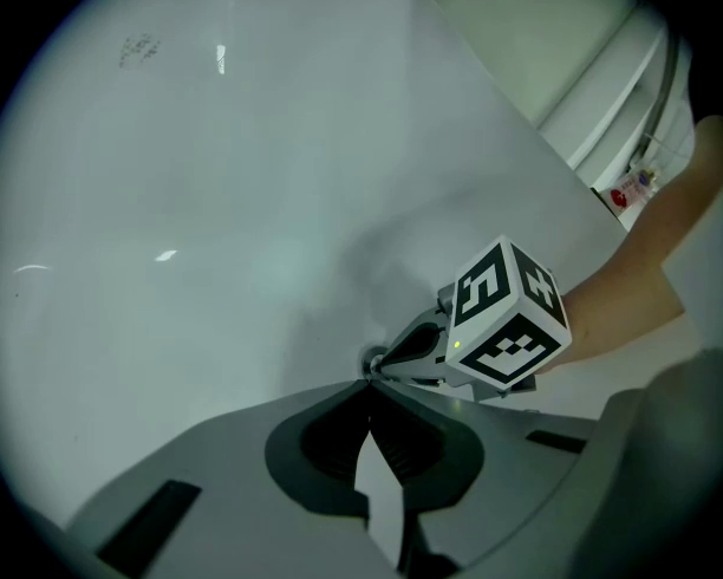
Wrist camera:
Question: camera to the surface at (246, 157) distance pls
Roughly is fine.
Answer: 161 mm

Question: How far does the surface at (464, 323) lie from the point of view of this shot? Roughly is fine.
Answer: 103 mm

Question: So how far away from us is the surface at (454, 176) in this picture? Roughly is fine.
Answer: 221 mm

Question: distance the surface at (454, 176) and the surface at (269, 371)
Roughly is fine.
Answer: 371 mm

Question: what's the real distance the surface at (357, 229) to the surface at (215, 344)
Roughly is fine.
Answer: 231 mm

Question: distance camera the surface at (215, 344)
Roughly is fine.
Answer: 178 mm

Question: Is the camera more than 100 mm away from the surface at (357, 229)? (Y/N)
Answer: Y

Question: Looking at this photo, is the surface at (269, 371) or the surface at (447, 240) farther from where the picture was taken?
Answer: the surface at (447, 240)

